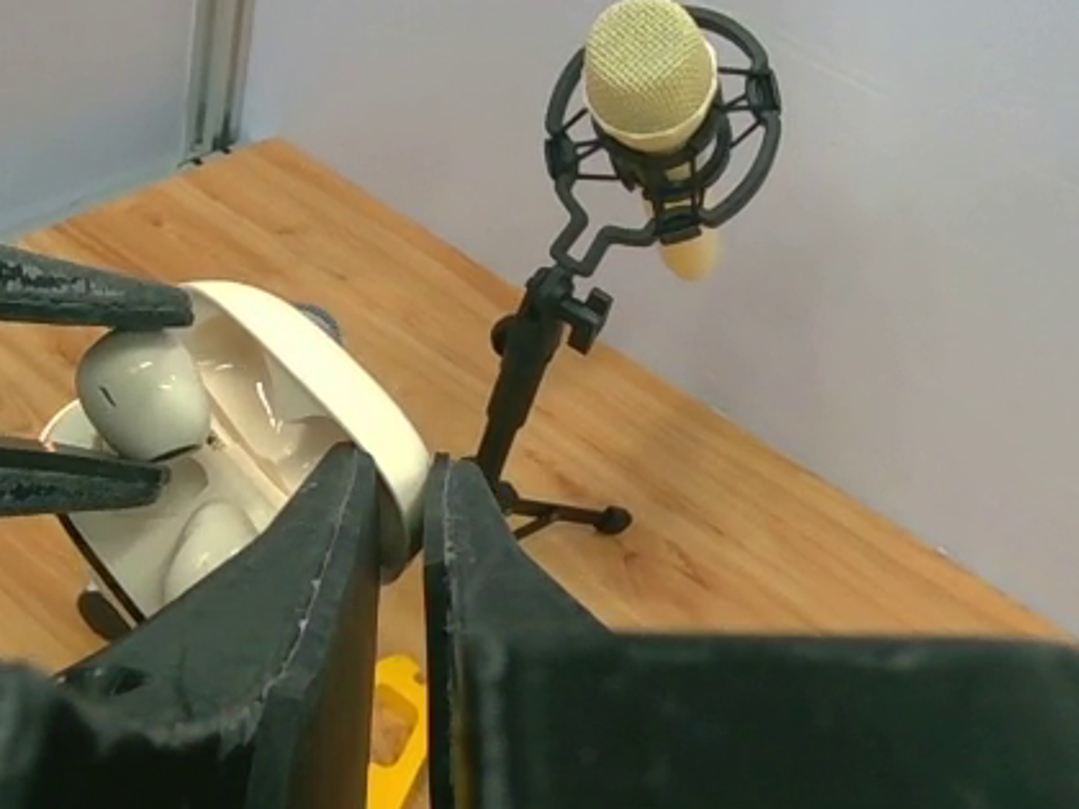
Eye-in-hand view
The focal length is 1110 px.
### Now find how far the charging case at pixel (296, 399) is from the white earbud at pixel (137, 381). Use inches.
roughly 1.0 inches

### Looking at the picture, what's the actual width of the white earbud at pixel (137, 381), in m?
roughly 0.015 meters

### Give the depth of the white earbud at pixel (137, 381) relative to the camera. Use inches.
roughly 5.2 inches

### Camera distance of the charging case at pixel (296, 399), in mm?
roughly 149 millimeters

